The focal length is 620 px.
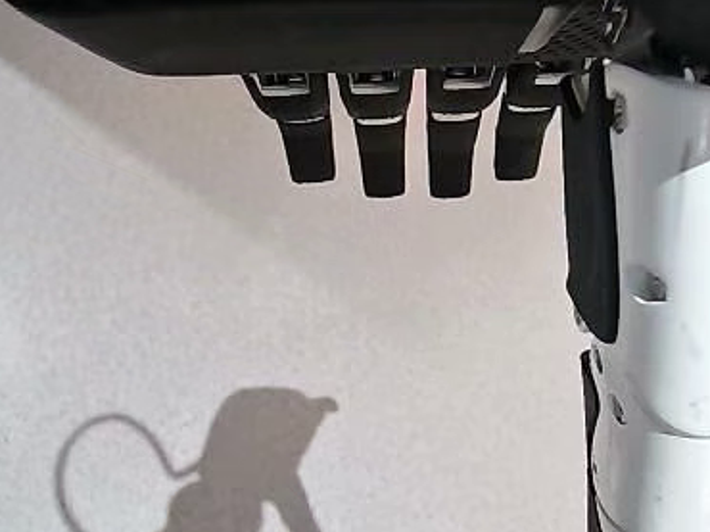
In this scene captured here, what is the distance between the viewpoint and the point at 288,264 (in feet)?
2.330

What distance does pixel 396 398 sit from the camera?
67.3 centimetres

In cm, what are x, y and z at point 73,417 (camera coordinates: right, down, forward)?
(-24.3, 13.1, 57.7)

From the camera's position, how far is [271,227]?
72.6 cm

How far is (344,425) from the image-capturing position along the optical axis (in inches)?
25.33

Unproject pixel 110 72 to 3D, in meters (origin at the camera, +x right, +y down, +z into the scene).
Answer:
(-0.290, -0.232, 0.762)

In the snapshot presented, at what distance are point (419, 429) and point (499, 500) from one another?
11.1 cm

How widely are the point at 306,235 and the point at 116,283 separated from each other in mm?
207

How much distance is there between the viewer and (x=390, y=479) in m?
0.631

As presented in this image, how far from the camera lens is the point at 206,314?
0.656 m

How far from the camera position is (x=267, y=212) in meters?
0.734

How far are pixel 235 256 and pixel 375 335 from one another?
17.7cm

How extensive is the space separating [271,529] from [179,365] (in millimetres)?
174

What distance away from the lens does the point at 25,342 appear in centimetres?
59.5

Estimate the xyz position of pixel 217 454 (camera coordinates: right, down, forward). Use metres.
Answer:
(-0.124, 0.172, 0.597)

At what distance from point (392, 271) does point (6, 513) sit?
1.405 ft

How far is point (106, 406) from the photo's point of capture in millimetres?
589

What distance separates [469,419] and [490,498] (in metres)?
0.082
